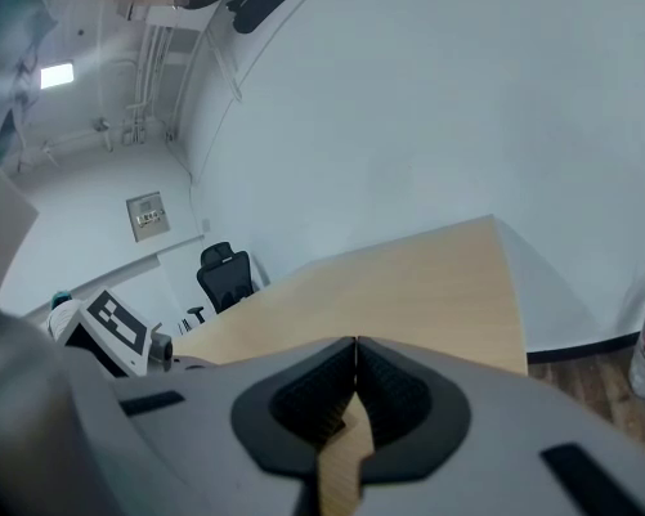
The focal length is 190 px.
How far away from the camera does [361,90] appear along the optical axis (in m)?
0.562

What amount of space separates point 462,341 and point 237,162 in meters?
1.545

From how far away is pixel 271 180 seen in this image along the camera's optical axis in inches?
43.18

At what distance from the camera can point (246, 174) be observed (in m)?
1.246

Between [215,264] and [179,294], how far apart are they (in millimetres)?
1148

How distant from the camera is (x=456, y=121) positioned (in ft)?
1.365

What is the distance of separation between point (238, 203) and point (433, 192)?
1.387 m

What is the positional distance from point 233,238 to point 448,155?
1.789m

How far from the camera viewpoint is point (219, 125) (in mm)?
1272

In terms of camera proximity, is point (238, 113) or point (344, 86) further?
point (238, 113)

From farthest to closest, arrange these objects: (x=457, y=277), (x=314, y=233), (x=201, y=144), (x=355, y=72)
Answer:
(x=201, y=144) > (x=314, y=233) > (x=355, y=72) > (x=457, y=277)

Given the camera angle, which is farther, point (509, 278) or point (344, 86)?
point (344, 86)

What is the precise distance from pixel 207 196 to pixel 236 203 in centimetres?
66.7

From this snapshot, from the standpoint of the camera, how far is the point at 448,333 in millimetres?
198

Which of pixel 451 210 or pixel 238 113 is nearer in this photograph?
pixel 451 210

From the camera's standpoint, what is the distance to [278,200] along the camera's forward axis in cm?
111.9

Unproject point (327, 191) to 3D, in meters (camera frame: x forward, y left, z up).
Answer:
(0.861, -0.018, 0.306)

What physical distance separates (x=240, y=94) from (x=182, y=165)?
1.602 m

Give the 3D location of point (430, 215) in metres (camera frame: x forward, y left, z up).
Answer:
(0.598, -0.373, 0.146)

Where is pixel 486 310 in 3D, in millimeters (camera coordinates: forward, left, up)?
(189, -201, -71)

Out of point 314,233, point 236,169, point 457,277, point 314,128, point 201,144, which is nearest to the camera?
point 457,277

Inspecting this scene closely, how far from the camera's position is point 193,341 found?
63.9 centimetres

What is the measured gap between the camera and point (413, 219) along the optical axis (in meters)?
0.646
